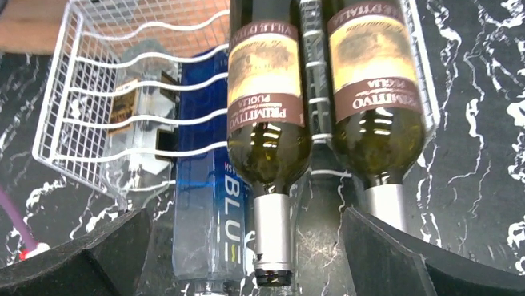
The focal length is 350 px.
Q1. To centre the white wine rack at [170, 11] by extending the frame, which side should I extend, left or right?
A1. left

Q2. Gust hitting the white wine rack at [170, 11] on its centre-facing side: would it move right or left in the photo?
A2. left

